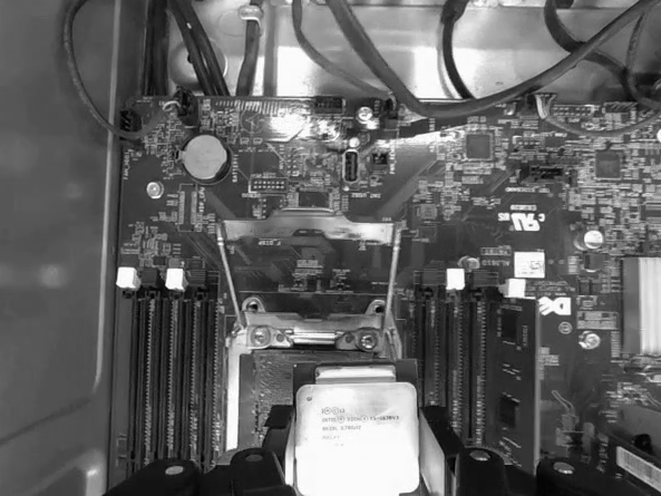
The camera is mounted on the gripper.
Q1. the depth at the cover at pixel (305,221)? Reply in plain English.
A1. The distance between the lens and the cover at pixel (305,221) is 7.8 inches.

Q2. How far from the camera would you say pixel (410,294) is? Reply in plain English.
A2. Seen from the camera, pixel (410,294) lies at a depth of 7.7 inches.

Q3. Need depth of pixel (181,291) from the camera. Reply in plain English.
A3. From the viewpoint of this photo, pixel (181,291) is 7.6 inches away.

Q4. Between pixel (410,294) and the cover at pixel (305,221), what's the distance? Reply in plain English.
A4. Pixel (410,294) and the cover at pixel (305,221) sit about 2.2 inches from each other.

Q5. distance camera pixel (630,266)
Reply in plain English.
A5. The range from the camera to pixel (630,266) is 7.4 inches.

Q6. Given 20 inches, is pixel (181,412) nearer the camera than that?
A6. Yes

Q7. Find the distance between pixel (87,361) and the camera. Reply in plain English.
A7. The camera depth at pixel (87,361) is 7.2 inches.

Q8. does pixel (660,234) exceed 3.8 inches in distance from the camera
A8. Yes

